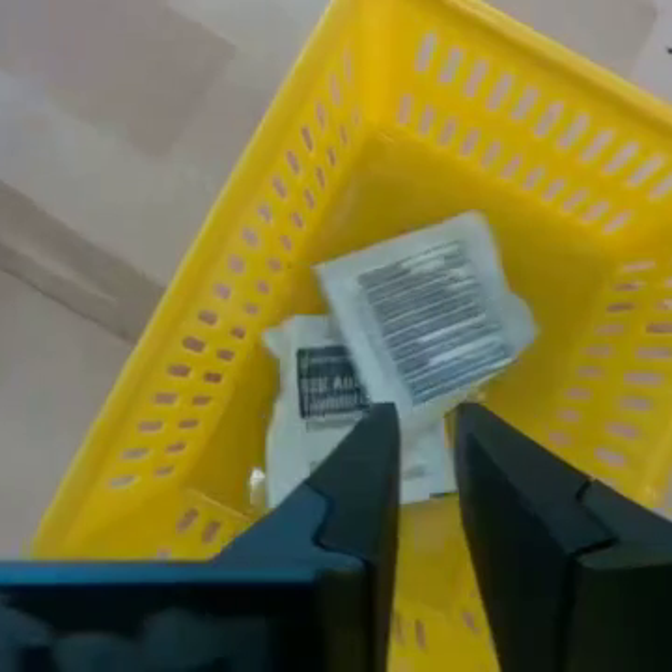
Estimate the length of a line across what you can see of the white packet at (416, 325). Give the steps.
Real size ≈ 4.8 cm
Edge pixels: (354, 353), (506, 287)
Size in pixels = sqrt((506 - 354)^2 + (353 - 287)^2) = 166 px
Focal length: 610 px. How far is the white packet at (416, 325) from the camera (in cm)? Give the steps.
Depth = focal length * real size / size in pixels = 610 * 4.8 / 166 = 17.6 cm
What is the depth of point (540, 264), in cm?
19.0
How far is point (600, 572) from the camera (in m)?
0.057
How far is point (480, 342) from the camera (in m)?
0.173
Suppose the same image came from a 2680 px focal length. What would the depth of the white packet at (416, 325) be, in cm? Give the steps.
Depth = focal length * real size / size in pixels = 2680 * 4.8 / 166 = 77.5 cm
